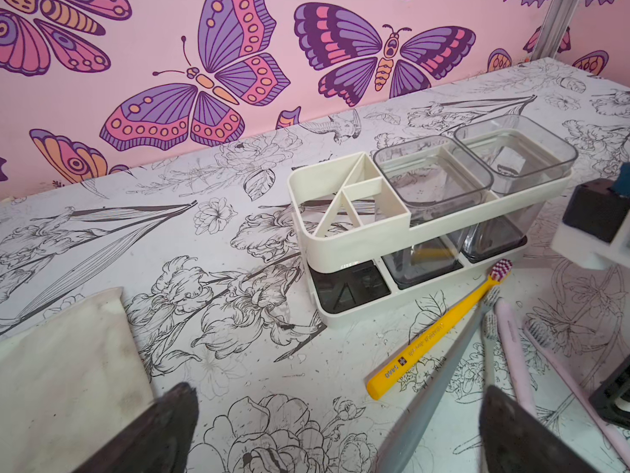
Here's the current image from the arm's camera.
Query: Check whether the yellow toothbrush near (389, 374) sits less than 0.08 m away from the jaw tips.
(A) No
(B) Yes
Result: A
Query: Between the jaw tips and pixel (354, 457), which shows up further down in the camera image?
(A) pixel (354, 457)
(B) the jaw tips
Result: A
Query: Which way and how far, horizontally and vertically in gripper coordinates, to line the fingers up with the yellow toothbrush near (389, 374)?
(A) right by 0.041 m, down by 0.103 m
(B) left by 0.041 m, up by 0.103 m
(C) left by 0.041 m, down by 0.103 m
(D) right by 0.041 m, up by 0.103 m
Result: A
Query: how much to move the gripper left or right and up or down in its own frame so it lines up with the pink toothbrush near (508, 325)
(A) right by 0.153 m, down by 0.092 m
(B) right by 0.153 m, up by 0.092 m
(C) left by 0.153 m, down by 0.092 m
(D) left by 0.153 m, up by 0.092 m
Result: A
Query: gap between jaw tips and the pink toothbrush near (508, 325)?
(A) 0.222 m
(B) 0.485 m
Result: A
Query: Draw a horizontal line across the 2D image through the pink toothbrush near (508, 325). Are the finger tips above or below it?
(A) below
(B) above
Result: A
